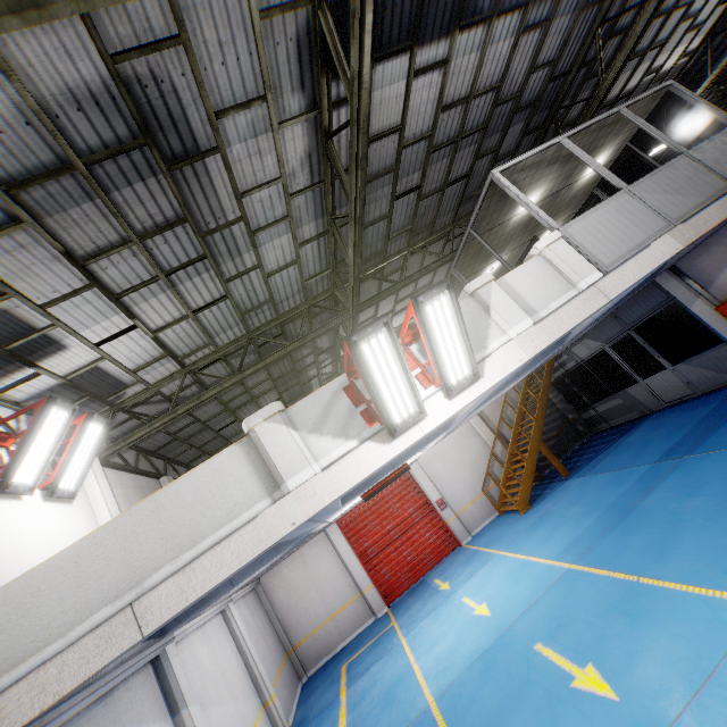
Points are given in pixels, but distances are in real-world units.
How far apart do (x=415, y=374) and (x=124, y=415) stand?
8.64 m

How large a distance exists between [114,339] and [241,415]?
7.53m

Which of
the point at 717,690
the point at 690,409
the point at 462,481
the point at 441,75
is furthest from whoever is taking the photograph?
the point at 462,481

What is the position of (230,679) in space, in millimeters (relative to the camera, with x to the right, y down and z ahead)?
(-3233, 7663, 8805)

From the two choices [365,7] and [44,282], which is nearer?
[365,7]

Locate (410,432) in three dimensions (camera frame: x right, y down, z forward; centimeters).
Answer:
(66, 96, 505)

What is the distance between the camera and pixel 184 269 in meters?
7.26

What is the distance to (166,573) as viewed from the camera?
4355mm

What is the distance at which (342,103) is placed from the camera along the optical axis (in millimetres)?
6363

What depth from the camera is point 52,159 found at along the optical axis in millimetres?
4660

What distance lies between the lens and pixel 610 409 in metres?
15.8

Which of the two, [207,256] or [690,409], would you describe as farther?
[690,409]

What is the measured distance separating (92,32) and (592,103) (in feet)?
36.1

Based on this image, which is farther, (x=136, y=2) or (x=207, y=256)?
(x=207, y=256)

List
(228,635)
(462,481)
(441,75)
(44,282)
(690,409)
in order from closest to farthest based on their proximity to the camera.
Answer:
(44,282) < (441,75) < (228,635) < (690,409) < (462,481)

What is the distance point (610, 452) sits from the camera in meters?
13.0

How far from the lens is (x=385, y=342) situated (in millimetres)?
4496

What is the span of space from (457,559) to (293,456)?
11966 millimetres

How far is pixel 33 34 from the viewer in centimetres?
376

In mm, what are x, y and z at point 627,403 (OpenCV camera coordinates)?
(10785, 1647, 14844)

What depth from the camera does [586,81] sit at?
1026 cm

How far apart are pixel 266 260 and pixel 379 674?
10844 mm

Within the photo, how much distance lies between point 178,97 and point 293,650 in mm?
16642
